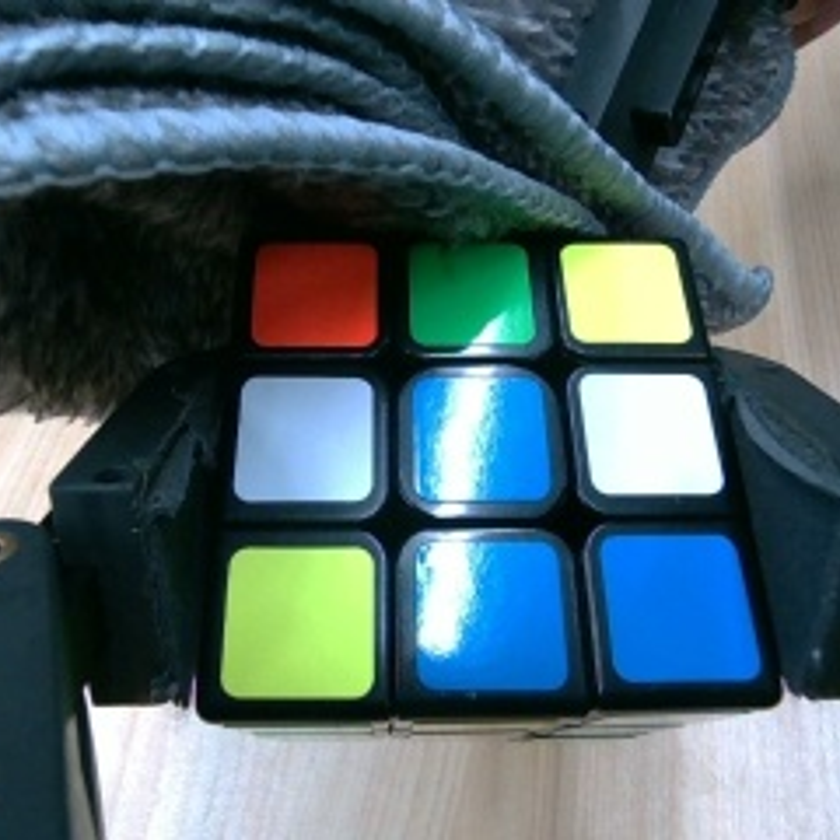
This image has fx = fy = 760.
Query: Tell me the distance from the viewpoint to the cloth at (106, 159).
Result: around 2.9 inches
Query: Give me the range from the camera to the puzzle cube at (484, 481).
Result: around 3.4 inches
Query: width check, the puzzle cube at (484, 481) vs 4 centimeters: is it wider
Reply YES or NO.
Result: YES
